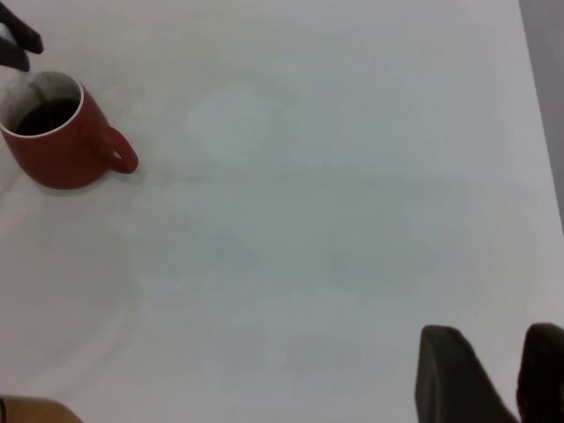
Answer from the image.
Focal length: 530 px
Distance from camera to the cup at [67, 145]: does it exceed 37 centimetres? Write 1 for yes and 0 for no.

1

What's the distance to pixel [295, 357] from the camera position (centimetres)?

Roughly 47.3 centimetres from the viewpoint.

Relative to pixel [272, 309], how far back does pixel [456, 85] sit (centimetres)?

I'd say 13.5 centimetres.

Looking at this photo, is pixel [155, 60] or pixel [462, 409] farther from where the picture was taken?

The farther one is pixel [155, 60].

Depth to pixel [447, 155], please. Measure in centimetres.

I'd estimate 58.0 centimetres.

